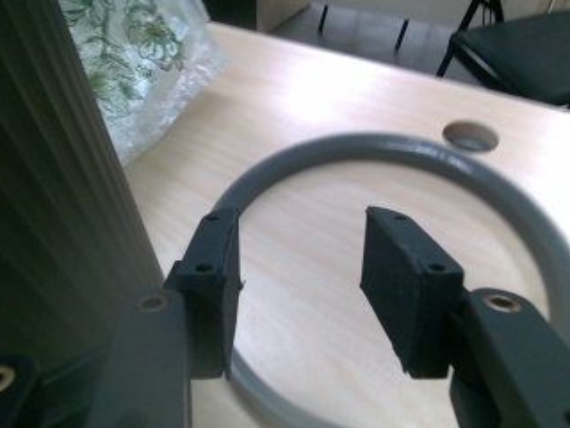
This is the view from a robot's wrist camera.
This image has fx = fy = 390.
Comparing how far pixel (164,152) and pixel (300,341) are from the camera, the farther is pixel (164,152).
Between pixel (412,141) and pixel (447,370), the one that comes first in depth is pixel (447,370).
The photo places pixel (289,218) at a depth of 12.4 inches.
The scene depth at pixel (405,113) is 15.8 inches.
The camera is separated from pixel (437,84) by 17.1 inches.
